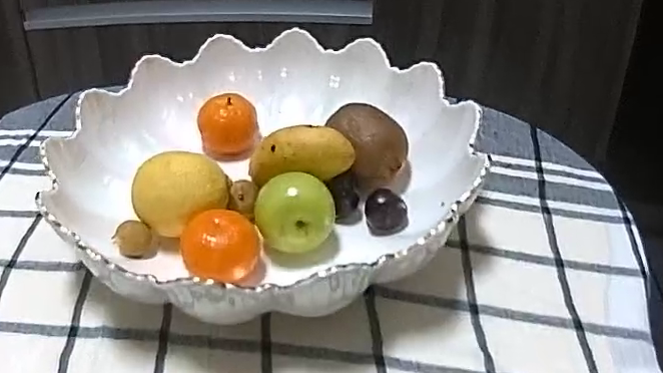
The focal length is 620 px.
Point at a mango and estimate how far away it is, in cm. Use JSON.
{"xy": [301, 152], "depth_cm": 36.3}
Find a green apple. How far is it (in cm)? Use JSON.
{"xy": [293, 213], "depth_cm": 34.8}
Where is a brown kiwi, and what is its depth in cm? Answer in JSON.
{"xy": [370, 141], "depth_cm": 39.1}
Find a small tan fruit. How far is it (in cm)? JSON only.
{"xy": [132, 236], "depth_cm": 35.2}
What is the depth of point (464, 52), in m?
0.896
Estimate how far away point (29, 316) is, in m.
0.333
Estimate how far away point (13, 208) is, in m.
0.409
